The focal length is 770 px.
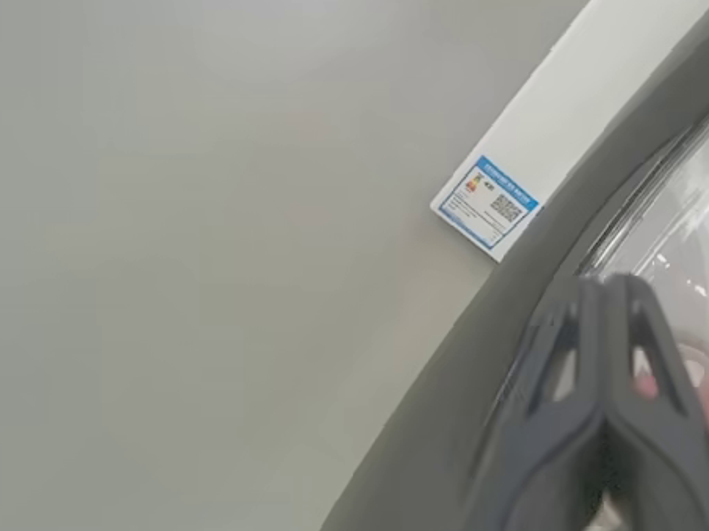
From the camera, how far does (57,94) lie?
2.603ft

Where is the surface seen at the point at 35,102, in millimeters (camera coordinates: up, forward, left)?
(149, 783, 276)

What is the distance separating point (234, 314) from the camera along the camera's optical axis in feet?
2.498

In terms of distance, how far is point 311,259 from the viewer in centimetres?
80.6

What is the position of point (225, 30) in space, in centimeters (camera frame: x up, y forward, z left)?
(25.4, 88.1, 13.7)

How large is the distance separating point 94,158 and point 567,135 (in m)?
0.436

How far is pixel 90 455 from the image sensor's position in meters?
0.680

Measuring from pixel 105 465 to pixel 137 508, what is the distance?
40 millimetres

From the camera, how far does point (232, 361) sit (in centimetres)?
74.3

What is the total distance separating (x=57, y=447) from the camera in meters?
0.675

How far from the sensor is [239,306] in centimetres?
76.6

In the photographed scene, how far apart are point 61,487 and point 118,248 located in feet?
0.654

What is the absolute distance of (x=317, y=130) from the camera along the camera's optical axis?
34.09 inches
